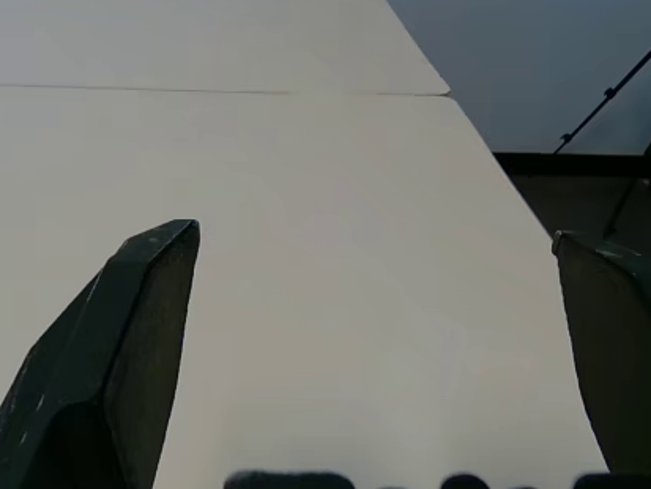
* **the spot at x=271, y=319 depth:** 30.0 cm
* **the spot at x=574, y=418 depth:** 28.4 cm
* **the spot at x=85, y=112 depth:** 39.9 cm
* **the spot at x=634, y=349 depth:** 9.9 cm
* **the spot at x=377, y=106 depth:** 46.5 cm
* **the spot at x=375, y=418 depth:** 26.8 cm
